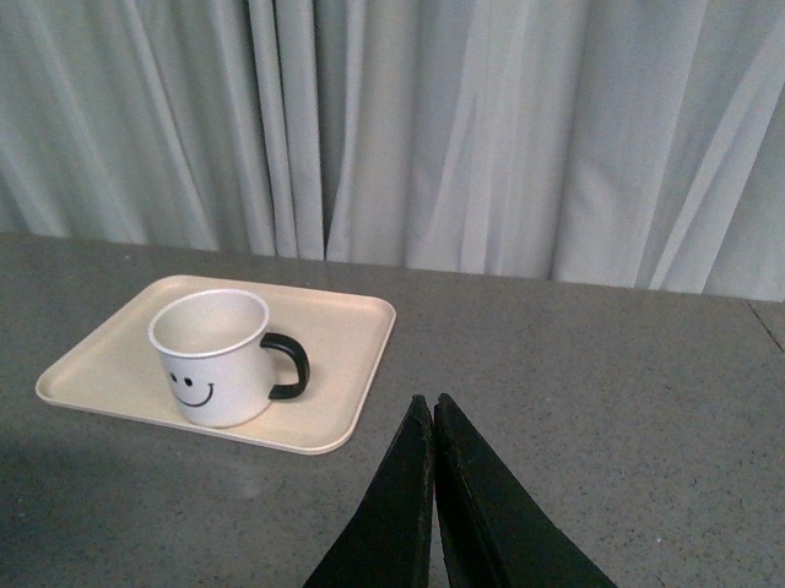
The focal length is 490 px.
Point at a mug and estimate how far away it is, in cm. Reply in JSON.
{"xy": [209, 336], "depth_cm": 43.6}
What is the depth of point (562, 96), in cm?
51.0
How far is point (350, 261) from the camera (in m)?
0.67
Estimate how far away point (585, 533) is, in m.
0.33
